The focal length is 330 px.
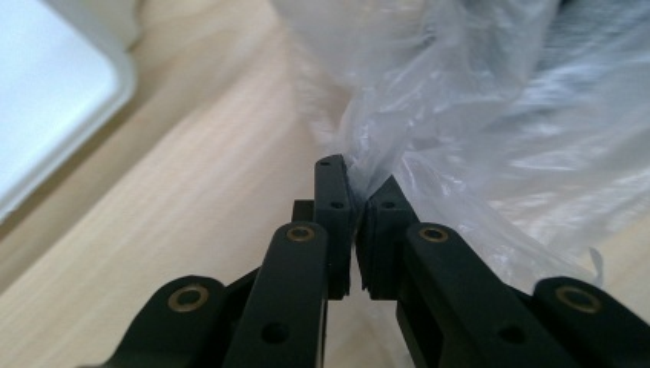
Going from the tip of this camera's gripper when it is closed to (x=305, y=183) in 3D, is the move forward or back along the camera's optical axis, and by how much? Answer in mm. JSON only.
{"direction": "forward", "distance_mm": 30}

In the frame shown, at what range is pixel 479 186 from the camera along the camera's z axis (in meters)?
0.124

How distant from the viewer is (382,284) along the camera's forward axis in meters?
0.086

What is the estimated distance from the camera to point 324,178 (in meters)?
0.096

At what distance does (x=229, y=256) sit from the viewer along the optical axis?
14.0 cm

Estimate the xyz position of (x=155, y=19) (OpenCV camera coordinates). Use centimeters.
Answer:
(-7.7, -7.5, 15.0)

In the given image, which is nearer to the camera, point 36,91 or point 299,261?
point 299,261

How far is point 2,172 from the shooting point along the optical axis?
145mm

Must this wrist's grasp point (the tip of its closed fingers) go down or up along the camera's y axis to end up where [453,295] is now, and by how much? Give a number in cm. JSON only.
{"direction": "down", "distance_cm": 1.7}

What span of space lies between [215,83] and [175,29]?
0.032 m

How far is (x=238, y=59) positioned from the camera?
0.148 m

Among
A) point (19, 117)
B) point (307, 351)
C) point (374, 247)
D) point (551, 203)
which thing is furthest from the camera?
point (19, 117)

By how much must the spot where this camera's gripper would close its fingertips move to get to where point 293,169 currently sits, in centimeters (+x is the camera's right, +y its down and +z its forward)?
(-2.3, -0.8, 3.1)

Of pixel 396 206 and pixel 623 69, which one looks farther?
pixel 623 69

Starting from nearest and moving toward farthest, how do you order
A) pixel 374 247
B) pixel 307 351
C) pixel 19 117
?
pixel 307 351 < pixel 374 247 < pixel 19 117

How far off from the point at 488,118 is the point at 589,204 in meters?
0.050

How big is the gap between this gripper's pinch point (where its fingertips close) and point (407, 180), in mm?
21

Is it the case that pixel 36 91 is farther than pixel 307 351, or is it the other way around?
pixel 36 91

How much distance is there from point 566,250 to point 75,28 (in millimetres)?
182

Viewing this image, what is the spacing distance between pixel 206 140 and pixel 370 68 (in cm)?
7.6

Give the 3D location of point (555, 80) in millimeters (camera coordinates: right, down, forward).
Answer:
(90, -40, 128)

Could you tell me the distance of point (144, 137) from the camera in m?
0.145

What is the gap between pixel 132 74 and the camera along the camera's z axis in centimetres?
12.1

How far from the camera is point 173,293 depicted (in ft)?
0.198

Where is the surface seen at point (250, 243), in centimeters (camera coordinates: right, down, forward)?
(-3.1, 2.5, 14.0)

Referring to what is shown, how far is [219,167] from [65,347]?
9.8 cm

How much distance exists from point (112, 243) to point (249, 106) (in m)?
0.083
